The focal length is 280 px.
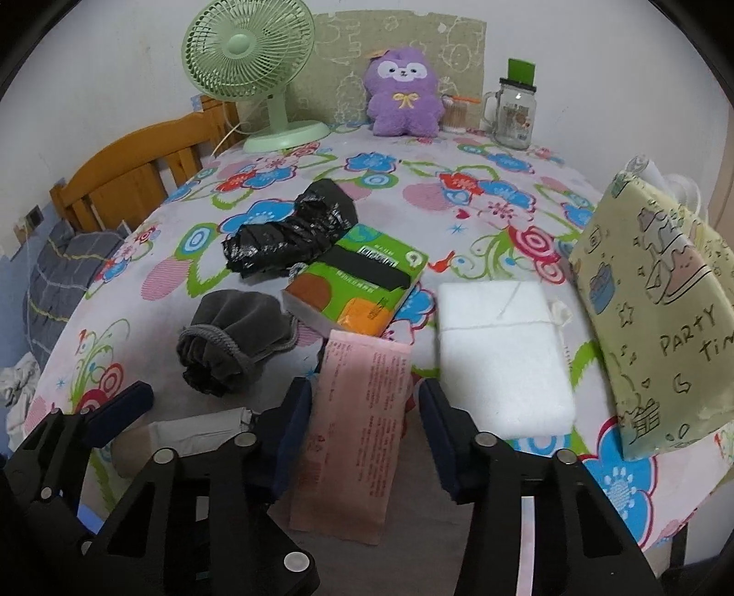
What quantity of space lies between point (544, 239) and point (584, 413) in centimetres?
17.1

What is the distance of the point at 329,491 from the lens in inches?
3.94

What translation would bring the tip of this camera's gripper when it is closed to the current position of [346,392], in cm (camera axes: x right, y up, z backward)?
(-0.9, 0.3, 1.1)

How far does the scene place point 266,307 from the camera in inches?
5.43

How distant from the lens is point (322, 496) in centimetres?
9.9

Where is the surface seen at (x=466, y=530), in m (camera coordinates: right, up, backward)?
(0.045, -0.095, -0.092)

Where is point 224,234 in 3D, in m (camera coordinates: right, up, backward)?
(-0.139, 0.079, -0.247)

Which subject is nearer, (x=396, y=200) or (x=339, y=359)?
(x=339, y=359)

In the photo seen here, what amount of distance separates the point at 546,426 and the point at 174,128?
861 mm

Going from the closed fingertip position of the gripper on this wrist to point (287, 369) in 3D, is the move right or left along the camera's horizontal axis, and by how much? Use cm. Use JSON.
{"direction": "left", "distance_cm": 4.4}

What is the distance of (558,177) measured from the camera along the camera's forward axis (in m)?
0.34

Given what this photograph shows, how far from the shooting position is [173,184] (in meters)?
0.63

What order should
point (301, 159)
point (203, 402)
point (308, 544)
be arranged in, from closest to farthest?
point (308, 544) → point (203, 402) → point (301, 159)

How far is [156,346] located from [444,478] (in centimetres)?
19.9

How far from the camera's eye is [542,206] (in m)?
0.27

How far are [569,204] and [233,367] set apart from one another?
15.90 inches

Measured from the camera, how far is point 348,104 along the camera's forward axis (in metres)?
0.51

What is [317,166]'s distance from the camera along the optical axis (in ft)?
1.13

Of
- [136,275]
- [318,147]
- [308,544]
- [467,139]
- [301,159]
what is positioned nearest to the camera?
[308,544]

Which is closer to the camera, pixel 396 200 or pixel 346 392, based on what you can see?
pixel 346 392

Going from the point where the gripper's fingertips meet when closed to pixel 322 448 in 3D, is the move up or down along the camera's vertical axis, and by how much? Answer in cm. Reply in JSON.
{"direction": "down", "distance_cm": 1.9}

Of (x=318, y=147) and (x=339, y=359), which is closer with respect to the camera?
(x=339, y=359)

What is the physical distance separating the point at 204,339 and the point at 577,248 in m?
0.25

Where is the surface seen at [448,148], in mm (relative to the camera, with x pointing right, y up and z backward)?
(137, 270, -389)

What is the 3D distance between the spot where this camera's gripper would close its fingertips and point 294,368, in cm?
4.6

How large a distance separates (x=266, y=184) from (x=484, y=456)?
359mm

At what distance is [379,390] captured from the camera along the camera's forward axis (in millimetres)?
119
